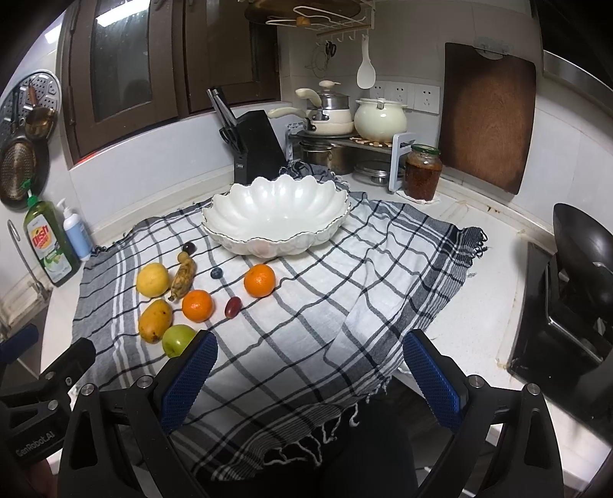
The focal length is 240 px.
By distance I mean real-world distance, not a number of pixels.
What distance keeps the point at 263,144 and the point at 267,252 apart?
0.435 metres

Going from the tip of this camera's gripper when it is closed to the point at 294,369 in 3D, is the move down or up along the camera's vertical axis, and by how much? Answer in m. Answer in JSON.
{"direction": "down", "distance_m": 0.093}

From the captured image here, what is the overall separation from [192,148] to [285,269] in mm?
517

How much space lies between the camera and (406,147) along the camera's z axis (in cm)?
54.1

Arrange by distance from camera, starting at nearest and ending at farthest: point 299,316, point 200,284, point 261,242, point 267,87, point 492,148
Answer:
point 299,316 → point 261,242 → point 200,284 → point 492,148 → point 267,87

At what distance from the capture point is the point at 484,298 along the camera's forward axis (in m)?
0.305

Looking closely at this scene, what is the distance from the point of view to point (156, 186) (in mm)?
568

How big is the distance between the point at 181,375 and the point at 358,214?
0.493m

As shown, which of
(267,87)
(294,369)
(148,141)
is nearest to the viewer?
(294,369)

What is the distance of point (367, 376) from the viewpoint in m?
0.269

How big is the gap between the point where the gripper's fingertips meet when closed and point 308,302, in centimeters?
19.5

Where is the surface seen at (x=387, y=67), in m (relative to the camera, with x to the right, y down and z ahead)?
(0.250, -0.632, 0.535)

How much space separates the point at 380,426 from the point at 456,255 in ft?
1.097

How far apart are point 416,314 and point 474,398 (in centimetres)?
25.7

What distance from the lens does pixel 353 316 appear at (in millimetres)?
294

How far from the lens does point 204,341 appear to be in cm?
9.3

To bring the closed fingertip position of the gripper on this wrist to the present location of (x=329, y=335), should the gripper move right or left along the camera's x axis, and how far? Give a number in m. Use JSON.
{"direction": "right", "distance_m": 0.025}

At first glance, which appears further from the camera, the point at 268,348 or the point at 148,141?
the point at 148,141

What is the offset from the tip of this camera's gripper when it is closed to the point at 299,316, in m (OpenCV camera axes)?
(-0.014, 0.033, 0.174)

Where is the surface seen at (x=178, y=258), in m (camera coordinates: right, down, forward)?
(-0.246, -0.010, 0.395)

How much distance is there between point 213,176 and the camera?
672 millimetres

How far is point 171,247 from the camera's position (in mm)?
448

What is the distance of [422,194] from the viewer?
563mm

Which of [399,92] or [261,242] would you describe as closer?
[261,242]

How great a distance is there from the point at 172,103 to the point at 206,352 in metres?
0.722

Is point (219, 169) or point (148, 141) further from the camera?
point (219, 169)

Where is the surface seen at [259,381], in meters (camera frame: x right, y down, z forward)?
(-0.058, 0.138, 0.245)
